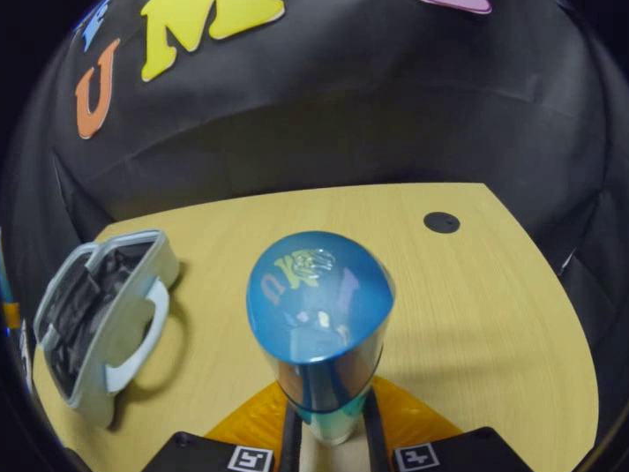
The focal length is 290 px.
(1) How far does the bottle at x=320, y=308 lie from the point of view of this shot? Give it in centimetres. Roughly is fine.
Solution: About 6cm
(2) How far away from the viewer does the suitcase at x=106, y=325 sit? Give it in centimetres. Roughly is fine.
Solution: About 24cm
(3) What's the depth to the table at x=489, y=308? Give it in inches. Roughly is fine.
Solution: About 11in
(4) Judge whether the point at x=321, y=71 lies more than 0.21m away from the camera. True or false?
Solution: True
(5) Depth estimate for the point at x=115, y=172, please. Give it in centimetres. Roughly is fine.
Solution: About 61cm
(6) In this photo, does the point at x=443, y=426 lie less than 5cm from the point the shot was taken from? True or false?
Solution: False
